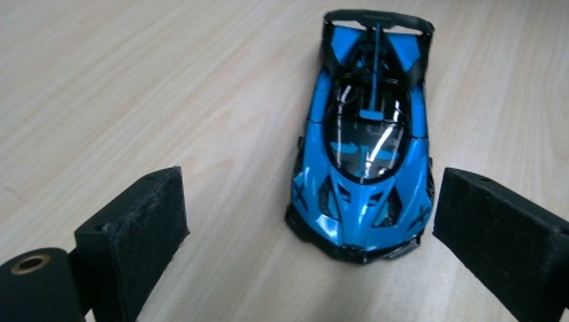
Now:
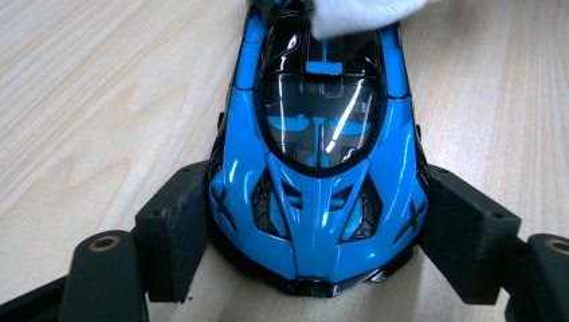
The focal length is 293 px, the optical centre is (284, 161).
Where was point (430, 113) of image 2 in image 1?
[442, 142]
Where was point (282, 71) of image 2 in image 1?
[342, 114]
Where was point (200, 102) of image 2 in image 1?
[278, 124]
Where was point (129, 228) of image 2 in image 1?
[234, 205]
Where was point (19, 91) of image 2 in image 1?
[154, 109]
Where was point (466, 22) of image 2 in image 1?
[475, 76]
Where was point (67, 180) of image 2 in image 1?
[191, 171]
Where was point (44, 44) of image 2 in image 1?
[168, 77]
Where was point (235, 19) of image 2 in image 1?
[302, 65]
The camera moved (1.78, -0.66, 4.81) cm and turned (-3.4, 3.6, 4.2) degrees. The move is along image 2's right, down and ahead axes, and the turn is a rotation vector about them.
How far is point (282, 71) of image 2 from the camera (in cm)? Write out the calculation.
In image 1: (342, 114)
Lens distortion: small
With the camera's turn undone = (342, 114) rotated by (3.4, -3.6, -4.2) degrees = (319, 93)
Disparity in x = 319 − 282 = 37 px
Pixels from centre = 319 − 284 = 35 px
Depth = (focal length × move right − pixels from centre × move ahead) / disparity = (293 × 1.78 − 35 × 4.81) / 37 = (521.54 − 168.35) / 37 = 353.19 / 37 = 9.5 cm
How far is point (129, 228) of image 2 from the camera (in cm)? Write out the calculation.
In image 1: (234, 205)
Lens distortion: small
With the camera's turn undone = (234, 205) rotated by (3.4, -3.6, -4.2) degrees = (218, 192)
Disparity in x = 218 − 129 = 89 px
Pixels from centre = 218 − 284 = -66 px
Depth = (focal length × move right − pixels from centre × move ahead) / disparity = (293 × 1.78 − (-66) × 4.81) / 89 = (521.54 − (-317.46)) / 89 = 839 / 89 = 9.4 cm
